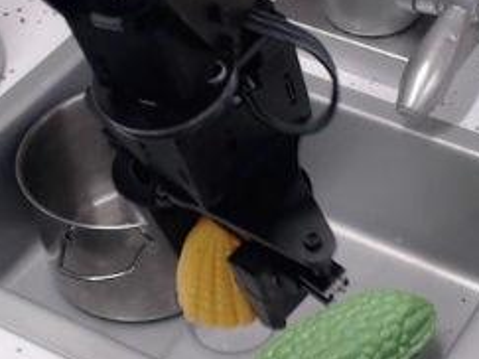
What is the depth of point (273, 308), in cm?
37.6
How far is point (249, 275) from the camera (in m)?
0.36
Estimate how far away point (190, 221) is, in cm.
41.6
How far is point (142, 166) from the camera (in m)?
0.39
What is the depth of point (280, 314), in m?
0.38
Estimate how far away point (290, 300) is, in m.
0.40
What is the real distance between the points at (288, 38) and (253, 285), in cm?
7.9
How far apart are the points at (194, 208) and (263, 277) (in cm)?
6.6
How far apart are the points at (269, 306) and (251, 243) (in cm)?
2.3
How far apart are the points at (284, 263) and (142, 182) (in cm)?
5.8
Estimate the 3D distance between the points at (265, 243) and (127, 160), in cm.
5.8
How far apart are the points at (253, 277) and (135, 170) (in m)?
0.06
